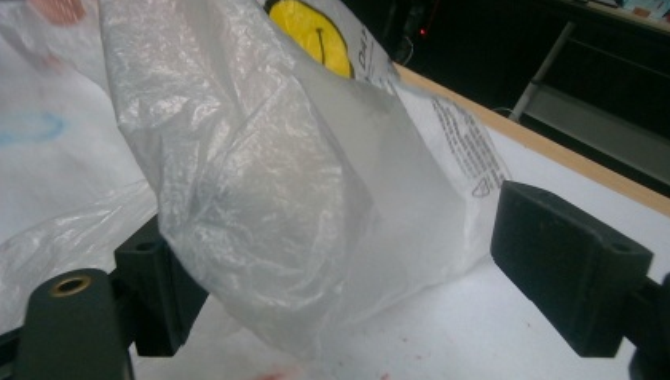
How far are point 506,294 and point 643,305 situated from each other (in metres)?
0.188

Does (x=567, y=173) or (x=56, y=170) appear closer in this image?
(x=56, y=170)

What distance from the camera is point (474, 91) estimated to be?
1745mm

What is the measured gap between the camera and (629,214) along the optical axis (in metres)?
0.339

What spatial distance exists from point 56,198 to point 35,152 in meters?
0.057

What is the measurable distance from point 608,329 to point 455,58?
197.6 cm

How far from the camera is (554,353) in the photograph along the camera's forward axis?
212mm

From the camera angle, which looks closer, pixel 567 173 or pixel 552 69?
pixel 567 173

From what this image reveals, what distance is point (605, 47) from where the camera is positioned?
126.9cm

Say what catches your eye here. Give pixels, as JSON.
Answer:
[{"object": "film", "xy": [260, 182]}]

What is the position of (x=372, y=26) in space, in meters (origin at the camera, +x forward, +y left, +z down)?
(1.552, -0.169, -0.735)

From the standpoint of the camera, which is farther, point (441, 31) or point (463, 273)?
point (441, 31)

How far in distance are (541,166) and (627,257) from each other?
1.153 feet

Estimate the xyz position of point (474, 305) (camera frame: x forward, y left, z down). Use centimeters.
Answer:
(22.5, -9.1, 7.6)

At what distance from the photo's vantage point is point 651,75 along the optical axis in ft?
4.030

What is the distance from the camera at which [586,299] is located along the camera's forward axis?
72 mm

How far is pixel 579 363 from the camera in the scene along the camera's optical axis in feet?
0.696

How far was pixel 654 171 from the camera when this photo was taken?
1.322 metres
